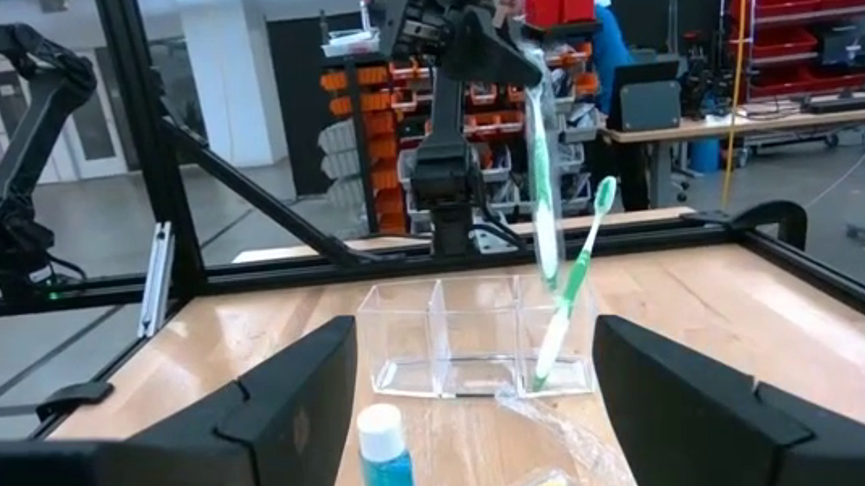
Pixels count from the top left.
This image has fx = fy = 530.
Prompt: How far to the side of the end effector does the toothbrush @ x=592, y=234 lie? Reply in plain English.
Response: Should be 12.5 centimeters to the right.

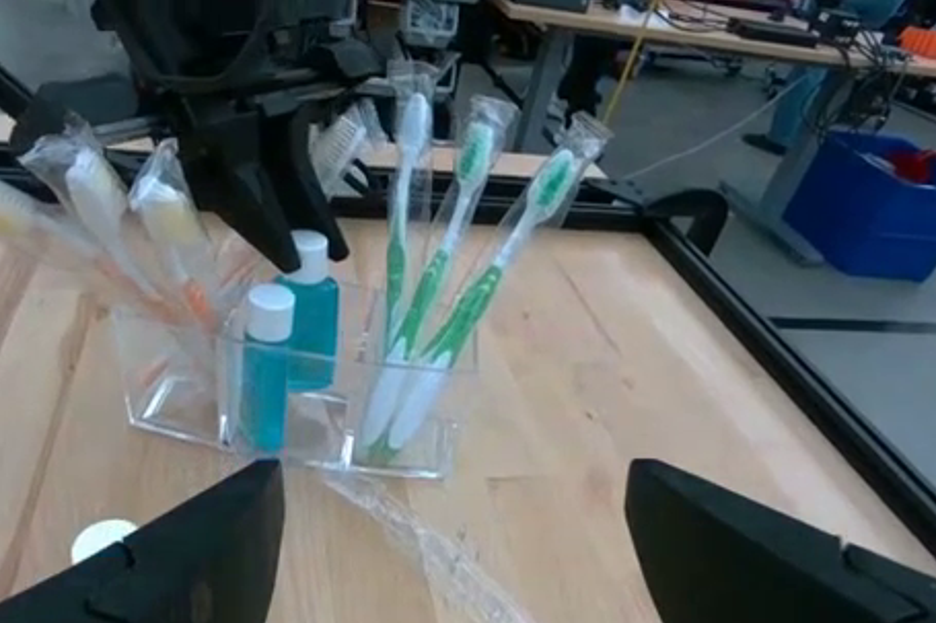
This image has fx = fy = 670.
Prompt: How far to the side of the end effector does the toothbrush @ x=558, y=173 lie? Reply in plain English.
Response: Should be 7.1 centimeters to the right.

